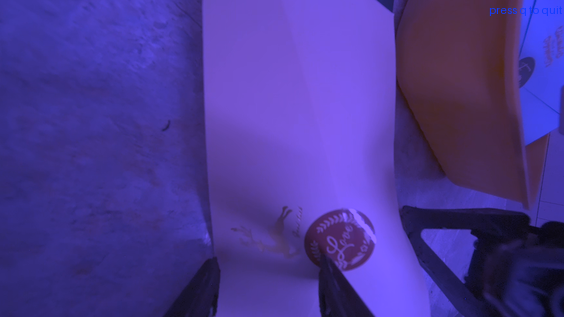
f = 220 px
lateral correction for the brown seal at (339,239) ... Right.
